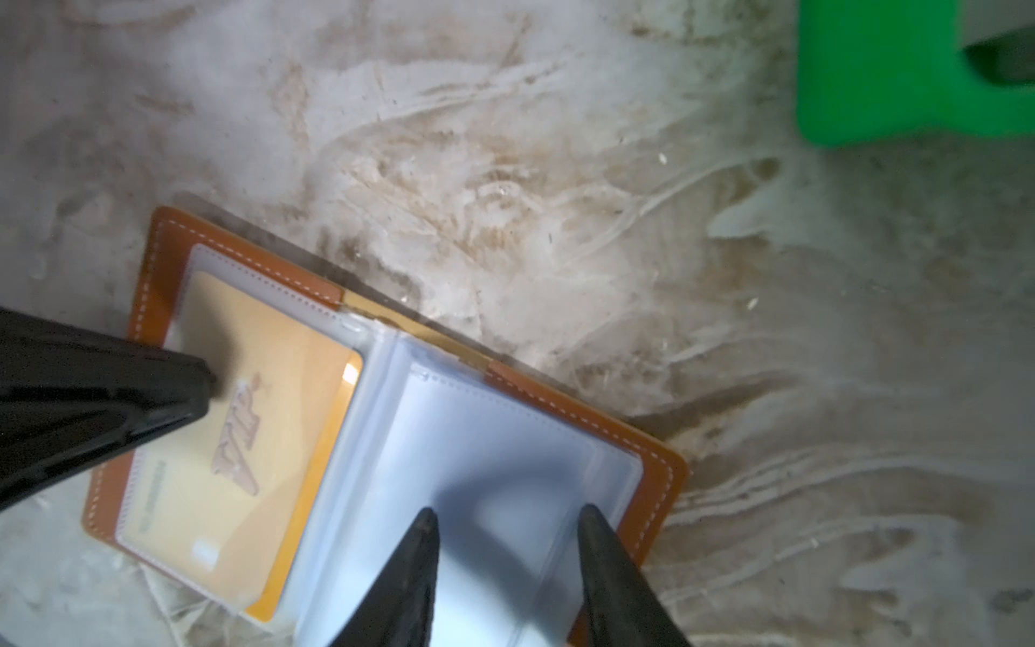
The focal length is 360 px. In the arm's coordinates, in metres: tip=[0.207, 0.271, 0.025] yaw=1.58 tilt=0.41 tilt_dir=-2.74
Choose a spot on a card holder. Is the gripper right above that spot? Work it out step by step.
Card holder: at (450, 434)
Spot straight below the gripper: (506, 523)
Offset right in the image ≈ -0.015 m
Offset up in the image ≈ 0.022 m
Image right, in the arm's axes = (cos(yaw), sin(yaw)) = (cos(1.58), sin(1.58)) = (-0.009, 1.000)
Image up, in the arm's axes = (-sin(yaw), cos(yaw)) = (-1.000, -0.009)
Move = offset right * image right + offset up * image up = -0.015 * (-0.009, 1.000) + 0.022 * (-1.000, -0.009) = (-0.022, -0.015) m
New position = tip + move = (0.207, 0.271) + (-0.022, -0.015) = (0.185, 0.256) m
Length of the move = sqrt((-0.022)^2 + (-0.015)^2) = 0.027 m
Lined up (within 0.02 m)? 0.027 >= 0.02, so no
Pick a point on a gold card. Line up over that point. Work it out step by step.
Gold card: at (224, 481)
Spot straight below the gripper: (506, 523)
Offset right in the image ≈ -0.082 m
Offset up in the image ≈ 0.006 m
Image right, in the arm's axes = (cos(yaw), sin(yaw)) = (cos(1.58), sin(1.58)) = (-0.009, 1.000)
Image up, in the arm's axes = (-sin(yaw), cos(yaw)) = (-1.000, -0.009)
Move = offset right * image right + offset up * image up = -0.082 * (-0.009, 1.000) + 0.006 * (-1.000, -0.009) = (-0.005, -0.082) m
New position = tip + move = (0.207, 0.271) + (-0.005, -0.082) = (0.202, 0.189) m
Length of the move = sqrt((-0.005)^2 + (-0.082)^2) = 0.082 m
Lined up before moving (within 0.02 m)? 0.082 >= 0.02, so no
